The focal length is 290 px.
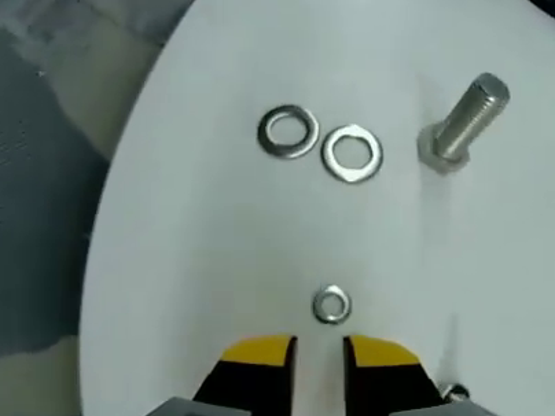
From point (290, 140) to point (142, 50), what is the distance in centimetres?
17.3

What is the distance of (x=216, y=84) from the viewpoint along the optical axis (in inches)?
7.20

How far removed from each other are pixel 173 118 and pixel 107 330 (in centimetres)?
13.8

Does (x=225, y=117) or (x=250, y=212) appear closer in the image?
(x=250, y=212)

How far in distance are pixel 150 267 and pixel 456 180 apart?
18.3 cm

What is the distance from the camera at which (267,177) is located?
0.519ft

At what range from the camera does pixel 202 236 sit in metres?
0.152

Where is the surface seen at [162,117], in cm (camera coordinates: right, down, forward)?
(-7.8, -6.0, 17.9)

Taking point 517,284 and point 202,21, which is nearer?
point 517,284

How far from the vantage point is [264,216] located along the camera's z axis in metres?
0.152

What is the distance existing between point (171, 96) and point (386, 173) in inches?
5.95

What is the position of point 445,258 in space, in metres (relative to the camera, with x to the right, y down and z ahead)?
(0.089, 0.027, 0.135)

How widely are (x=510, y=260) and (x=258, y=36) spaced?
232 mm

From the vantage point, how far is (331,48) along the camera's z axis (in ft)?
0.606

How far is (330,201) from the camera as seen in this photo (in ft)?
0.495

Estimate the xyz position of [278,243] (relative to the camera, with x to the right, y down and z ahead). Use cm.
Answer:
(0.0, 1.8, 14.7)

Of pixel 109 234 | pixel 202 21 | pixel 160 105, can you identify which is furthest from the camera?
pixel 202 21

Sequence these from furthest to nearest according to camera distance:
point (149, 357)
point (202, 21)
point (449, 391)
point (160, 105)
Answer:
point (202, 21)
point (160, 105)
point (149, 357)
point (449, 391)

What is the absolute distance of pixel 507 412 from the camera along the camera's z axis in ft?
0.331

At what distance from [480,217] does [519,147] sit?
73 millimetres

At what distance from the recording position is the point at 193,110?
0.584 ft

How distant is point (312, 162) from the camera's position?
0.520 ft

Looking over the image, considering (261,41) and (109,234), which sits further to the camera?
(261,41)
